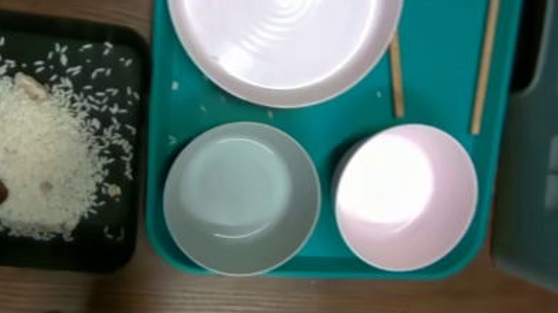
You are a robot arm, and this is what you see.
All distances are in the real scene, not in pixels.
Prompt: Please compute the straight-line distance between the spot at pixel <383, 153> and the spot at pixel <475, 145>.
Response: 9.2 cm

Prompt: Need depth of the spot at pixel <475, 145> from the camera.
Response: 43.2 cm

Prompt: How far is the spot at pixel <170, 21> from me, looking through this camera?
Response: 35.7 cm

Prompt: For this image, determine the depth of the spot at pixel <422, 142>.
Response: 39.0 cm

Prompt: Report the depth value at the spot at pixel <150, 288>.
Response: 38.5 cm

Prompt: Tell me how far into the scene the spot at pixel <187, 191> sits, measured from the camera.
Response: 37.1 cm

Prompt: In the actual world, the spot at pixel <187, 191> is how far from the spot at pixel <170, 21>?
Response: 13.5 cm

